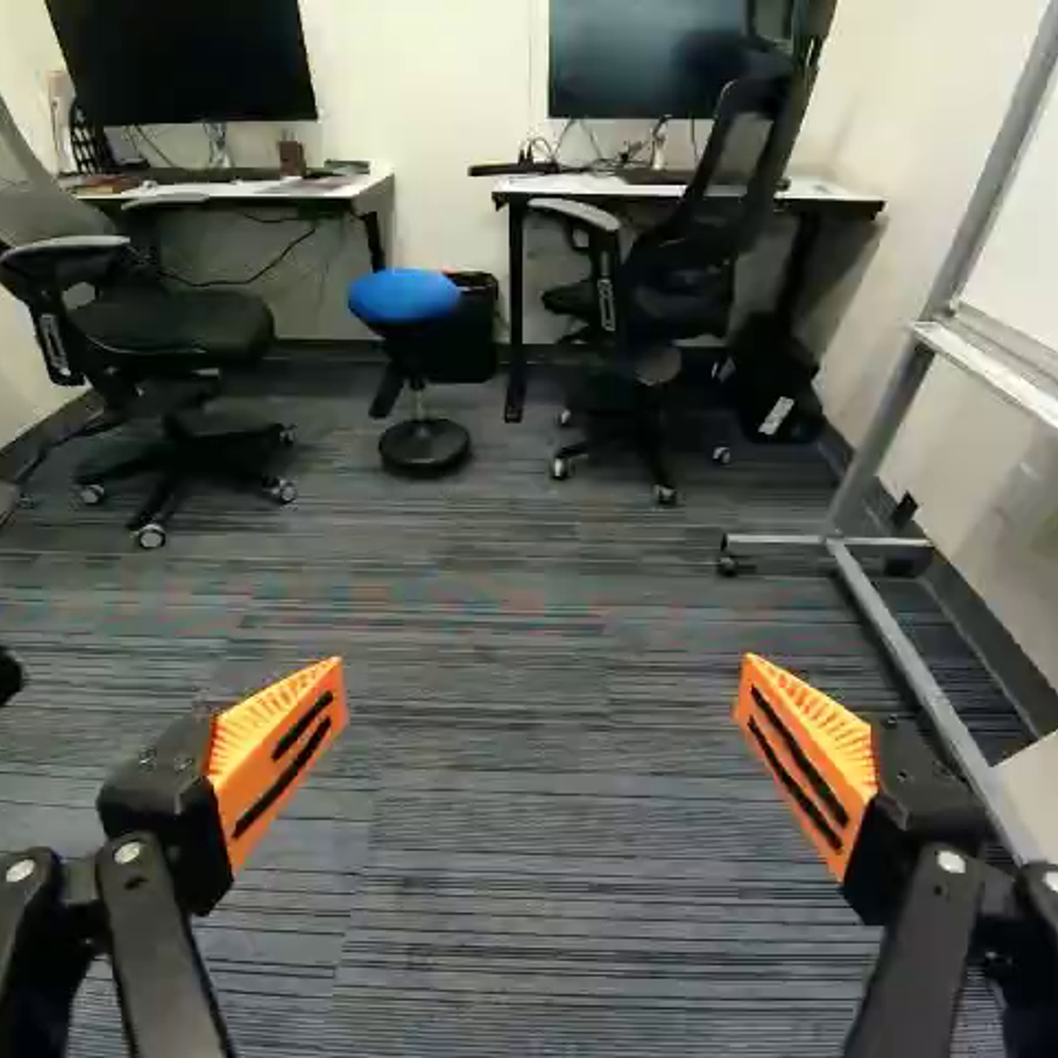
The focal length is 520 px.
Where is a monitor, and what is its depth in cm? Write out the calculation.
Pixel: (148, 60)
Edge pixels: (67, 62), (307, 62)
Size in the image = 307 − 67 = 240 px
True size ≈ 81.8 cm
Depth = focal length × true size ÷ size in the image = 520 × 81.8 ÷ 240 = 177.2 cm
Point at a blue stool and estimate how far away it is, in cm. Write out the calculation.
Pixel: (404, 303)
Edge pixels: (402, 269), (417, 475)
Size in the image = √((417 − 402)² + (475 − 269)²) = 207 px
True size ≈ 63.0 cm
Depth = focal length × true size ÷ size in the image = 520 × 63.0 ÷ 207 = 158.3 cm
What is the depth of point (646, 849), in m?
0.935
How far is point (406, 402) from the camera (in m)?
2.295
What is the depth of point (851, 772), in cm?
12.1
